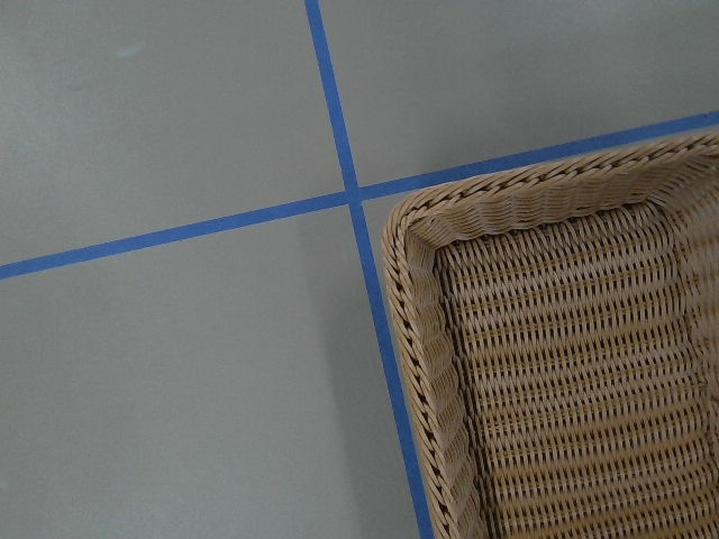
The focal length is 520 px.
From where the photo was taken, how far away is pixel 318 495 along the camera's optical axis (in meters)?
0.391

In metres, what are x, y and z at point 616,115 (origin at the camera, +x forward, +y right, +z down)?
(0.389, 0.192, -0.117)

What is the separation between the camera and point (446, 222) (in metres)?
0.351

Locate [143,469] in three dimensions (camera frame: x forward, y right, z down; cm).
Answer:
(39.3, -16.4, 15.0)

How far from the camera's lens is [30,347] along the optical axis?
1.295 ft

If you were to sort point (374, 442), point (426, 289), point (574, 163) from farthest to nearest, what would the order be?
point (374, 442) > point (426, 289) > point (574, 163)

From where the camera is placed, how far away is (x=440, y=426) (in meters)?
0.338

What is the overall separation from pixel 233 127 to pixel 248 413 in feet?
0.709

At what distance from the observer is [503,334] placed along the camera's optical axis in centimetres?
37.6

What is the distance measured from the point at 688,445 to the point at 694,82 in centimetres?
26.7

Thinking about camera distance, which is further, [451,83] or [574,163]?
[451,83]

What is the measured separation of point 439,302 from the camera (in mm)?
382

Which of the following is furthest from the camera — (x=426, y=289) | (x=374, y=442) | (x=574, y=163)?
(x=374, y=442)

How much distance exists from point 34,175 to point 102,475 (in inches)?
9.20

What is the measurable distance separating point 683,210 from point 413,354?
21.8 centimetres

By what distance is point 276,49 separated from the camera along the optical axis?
0.393 metres

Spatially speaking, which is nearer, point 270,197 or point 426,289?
point 426,289

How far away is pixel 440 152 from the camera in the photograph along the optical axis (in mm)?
391

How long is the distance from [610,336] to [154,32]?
407mm

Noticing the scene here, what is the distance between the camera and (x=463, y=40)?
1.284 feet

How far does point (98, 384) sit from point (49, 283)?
3.35 inches

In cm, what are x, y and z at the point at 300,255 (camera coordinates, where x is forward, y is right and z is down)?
(39.2, -4.5, -1.2)
